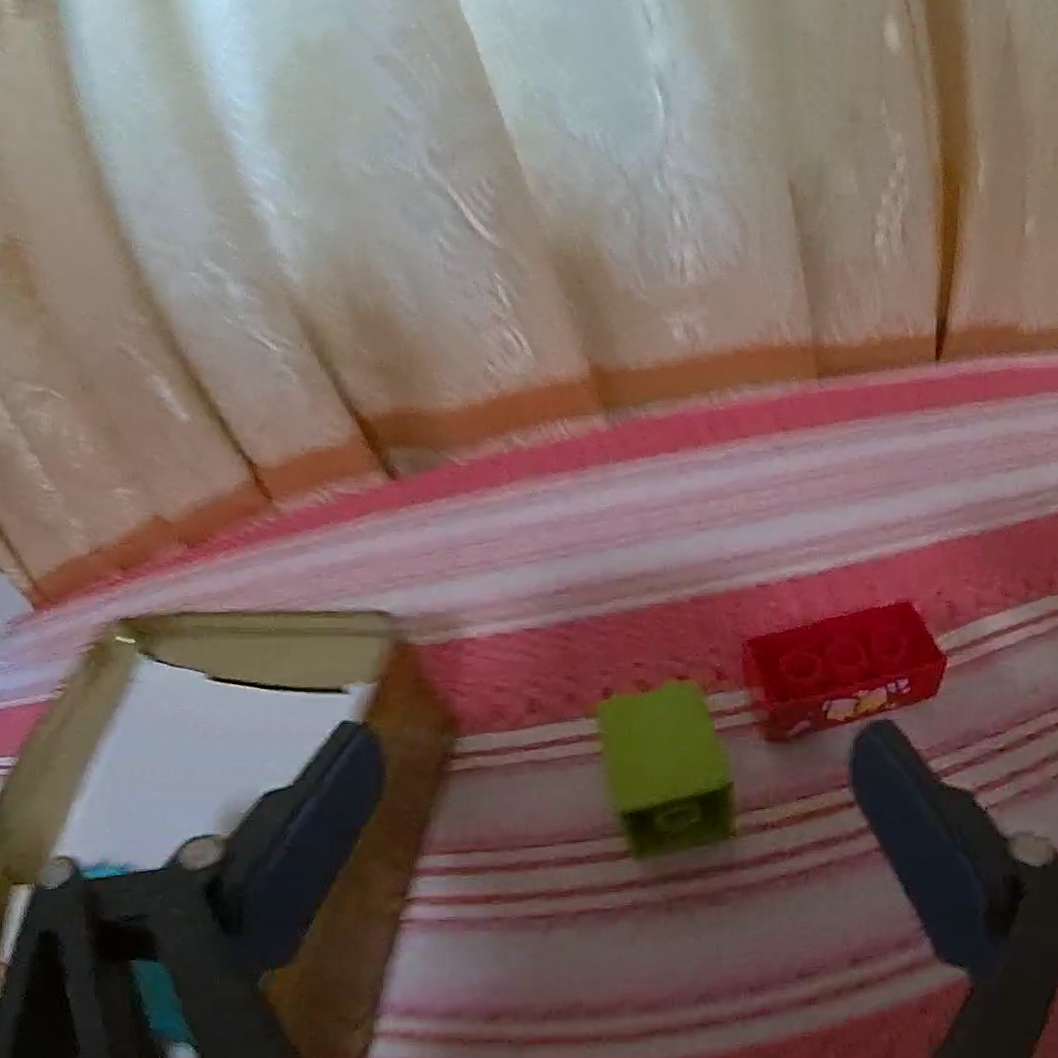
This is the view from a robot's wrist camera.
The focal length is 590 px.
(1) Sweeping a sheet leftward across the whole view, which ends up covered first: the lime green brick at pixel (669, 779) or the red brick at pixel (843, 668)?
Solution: the red brick
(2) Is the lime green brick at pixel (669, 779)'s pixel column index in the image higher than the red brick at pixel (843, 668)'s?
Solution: no
